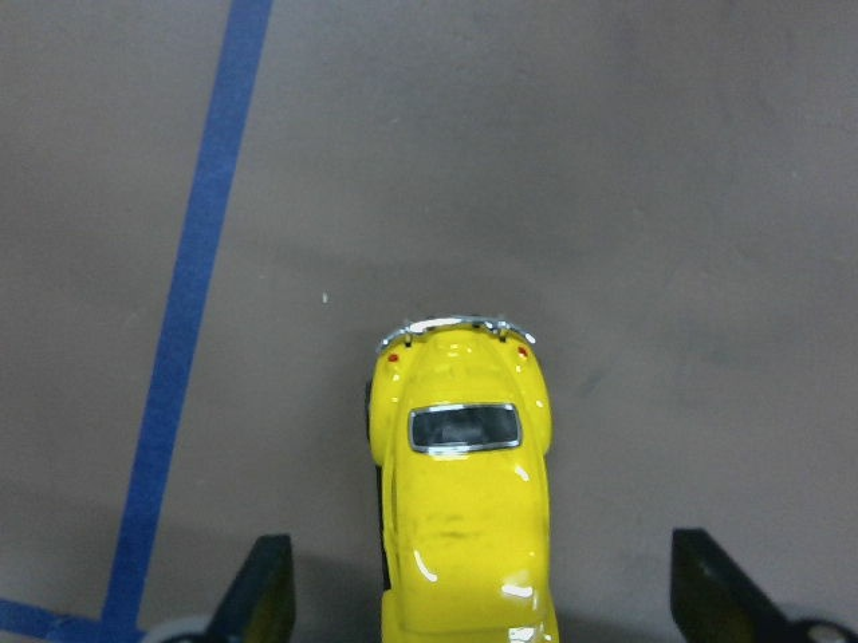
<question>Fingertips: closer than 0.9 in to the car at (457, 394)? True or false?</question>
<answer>false</answer>
